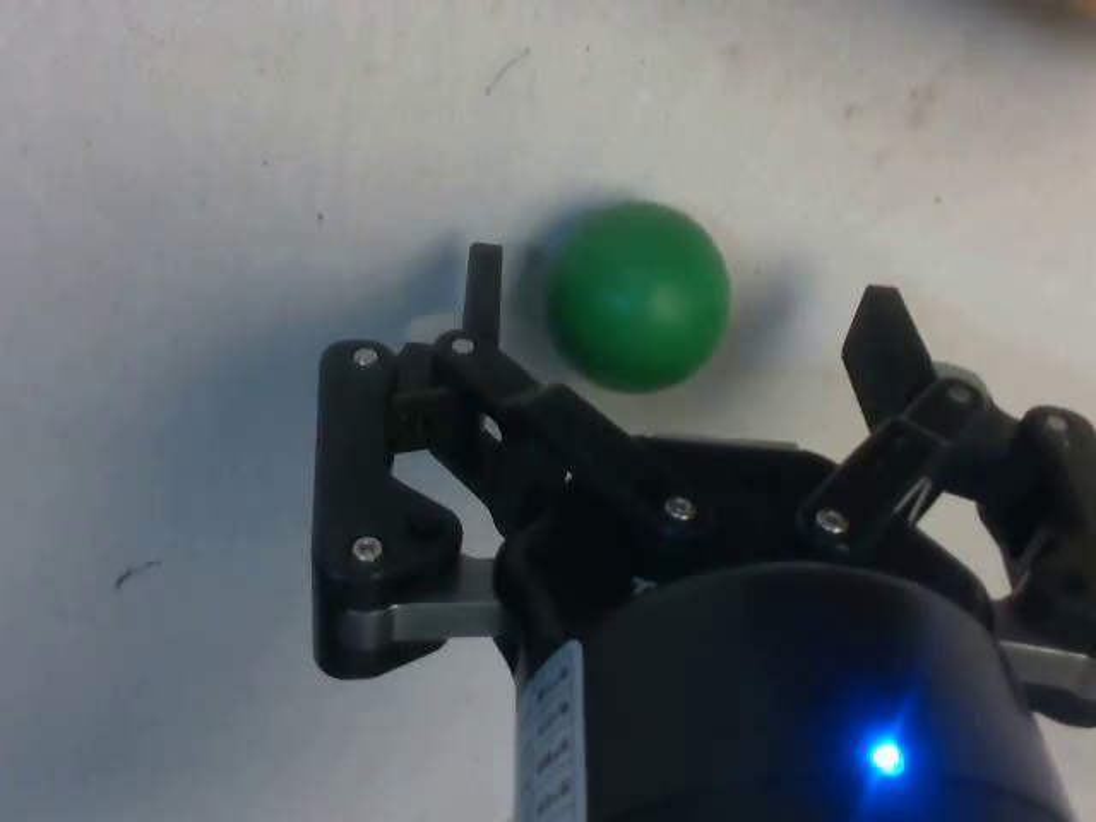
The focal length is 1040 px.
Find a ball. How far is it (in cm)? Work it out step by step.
Location: (637, 297)
Edges: (637, 201), (637, 391)
Size in the image = 391 − 201 = 190 px
Real size ≈ 4.3 cm
Distance = focal length × real size ÷ size in the image = 1040 × 4.3 ÷ 190 = 23.5 cm
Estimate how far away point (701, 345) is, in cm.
23.5
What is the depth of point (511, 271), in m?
0.257
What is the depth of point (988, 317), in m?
0.285
